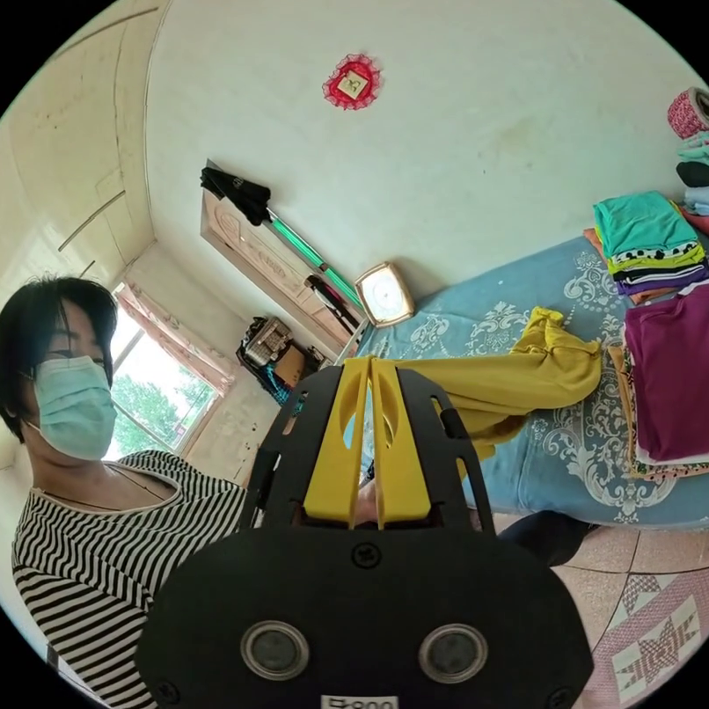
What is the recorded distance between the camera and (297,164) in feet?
3.62

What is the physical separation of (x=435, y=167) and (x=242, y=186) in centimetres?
120.7

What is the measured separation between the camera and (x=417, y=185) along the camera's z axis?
943mm

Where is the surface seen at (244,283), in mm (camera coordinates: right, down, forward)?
(-1176, -761, 2453)

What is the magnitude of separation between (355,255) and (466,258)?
0.68 meters

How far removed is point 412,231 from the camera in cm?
115.7

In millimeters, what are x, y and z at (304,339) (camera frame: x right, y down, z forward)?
(-579, -171, 2831)

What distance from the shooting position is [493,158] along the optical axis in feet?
2.24

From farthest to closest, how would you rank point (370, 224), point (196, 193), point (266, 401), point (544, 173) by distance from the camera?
point (266, 401) > point (196, 193) > point (370, 224) > point (544, 173)

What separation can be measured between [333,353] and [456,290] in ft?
5.79

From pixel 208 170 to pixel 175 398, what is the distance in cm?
277.7

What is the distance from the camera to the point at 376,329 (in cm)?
168.5

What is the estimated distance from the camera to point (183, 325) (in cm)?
280.0

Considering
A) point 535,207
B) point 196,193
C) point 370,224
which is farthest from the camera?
point 196,193

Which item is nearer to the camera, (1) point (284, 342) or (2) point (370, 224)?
(2) point (370, 224)

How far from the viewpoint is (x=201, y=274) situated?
110.69 inches

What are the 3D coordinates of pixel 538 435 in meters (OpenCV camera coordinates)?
(0.433, 0.188, 0.459)

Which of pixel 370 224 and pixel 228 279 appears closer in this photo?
pixel 370 224

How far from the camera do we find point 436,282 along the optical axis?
1.34m

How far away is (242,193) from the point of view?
1.32 m

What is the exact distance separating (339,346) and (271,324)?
0.79 m

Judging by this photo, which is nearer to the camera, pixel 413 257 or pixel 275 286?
pixel 413 257

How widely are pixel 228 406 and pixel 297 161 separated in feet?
9.53
